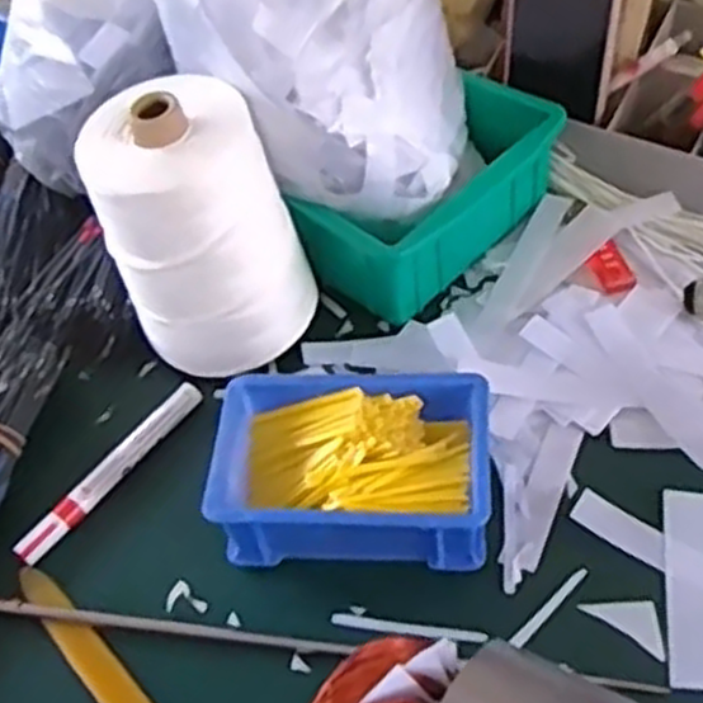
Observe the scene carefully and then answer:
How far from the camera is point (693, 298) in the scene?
610 mm

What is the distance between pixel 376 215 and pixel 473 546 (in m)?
0.213

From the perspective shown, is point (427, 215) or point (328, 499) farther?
point (427, 215)

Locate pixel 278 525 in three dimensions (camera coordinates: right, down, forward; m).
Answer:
(-0.038, 0.091, 0.511)

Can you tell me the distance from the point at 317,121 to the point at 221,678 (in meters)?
0.310

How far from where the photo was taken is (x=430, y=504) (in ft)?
1.674

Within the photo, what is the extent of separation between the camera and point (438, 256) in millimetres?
630

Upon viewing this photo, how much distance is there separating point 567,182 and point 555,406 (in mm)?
187

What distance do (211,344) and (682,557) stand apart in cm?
30.2

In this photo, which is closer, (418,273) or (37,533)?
(37,533)

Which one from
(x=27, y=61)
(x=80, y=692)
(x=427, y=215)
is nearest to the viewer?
(x=80, y=692)

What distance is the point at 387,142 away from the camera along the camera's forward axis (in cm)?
59.0

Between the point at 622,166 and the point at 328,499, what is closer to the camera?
the point at 328,499

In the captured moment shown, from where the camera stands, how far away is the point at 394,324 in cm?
65.1

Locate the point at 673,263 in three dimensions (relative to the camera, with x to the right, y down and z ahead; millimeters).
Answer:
(213, -58, 655)

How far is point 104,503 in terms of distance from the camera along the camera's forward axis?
0.583 meters

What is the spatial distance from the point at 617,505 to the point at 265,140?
0.287 metres

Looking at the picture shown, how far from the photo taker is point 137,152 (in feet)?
1.792

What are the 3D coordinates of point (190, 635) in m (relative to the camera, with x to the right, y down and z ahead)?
(-0.086, 0.152, 0.522)

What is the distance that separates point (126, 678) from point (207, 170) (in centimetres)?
27.3

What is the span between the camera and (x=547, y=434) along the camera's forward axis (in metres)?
0.577

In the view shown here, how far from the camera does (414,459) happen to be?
53.0cm

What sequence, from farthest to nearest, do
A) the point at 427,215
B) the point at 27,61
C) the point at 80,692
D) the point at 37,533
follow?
the point at 27,61 → the point at 427,215 → the point at 37,533 → the point at 80,692
